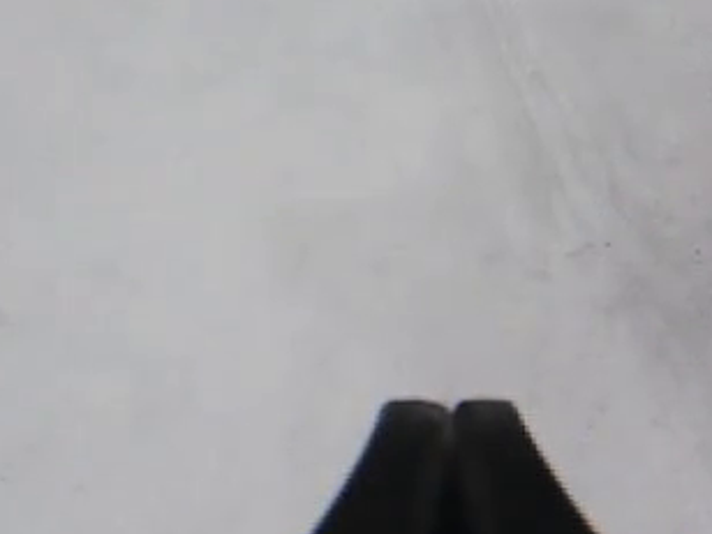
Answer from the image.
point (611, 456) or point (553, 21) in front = point (611, 456)
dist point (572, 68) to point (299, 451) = 0.17 m
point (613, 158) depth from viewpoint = 0.40 m
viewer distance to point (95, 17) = 0.49 m
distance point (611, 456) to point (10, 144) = 0.27 m
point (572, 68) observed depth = 0.42 m
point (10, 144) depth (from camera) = 0.47 m
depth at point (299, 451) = 0.38 m
